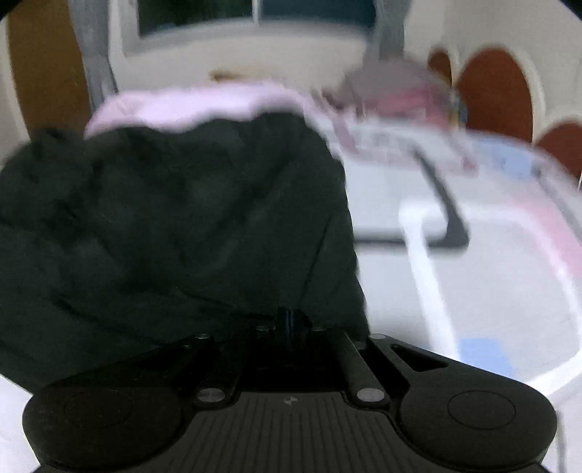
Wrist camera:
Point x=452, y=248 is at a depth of 0.254 metres.
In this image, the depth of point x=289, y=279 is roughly 0.146 metres.
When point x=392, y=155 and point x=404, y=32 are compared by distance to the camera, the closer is point x=392, y=155.
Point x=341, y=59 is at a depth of 1.352 metres.
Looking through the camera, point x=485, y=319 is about 0.199 metres away.
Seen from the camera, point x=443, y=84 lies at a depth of 0.977 metres.
